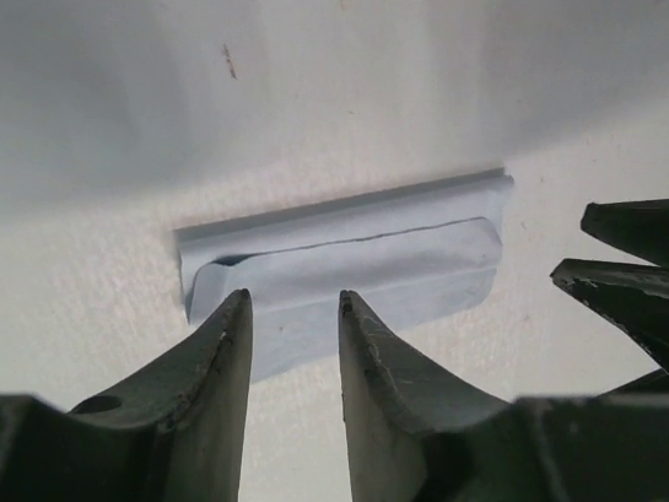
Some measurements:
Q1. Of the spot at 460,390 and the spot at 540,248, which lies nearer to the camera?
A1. spot at 460,390

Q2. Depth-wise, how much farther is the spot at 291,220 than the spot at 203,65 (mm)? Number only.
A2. 37

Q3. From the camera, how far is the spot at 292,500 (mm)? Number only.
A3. 265

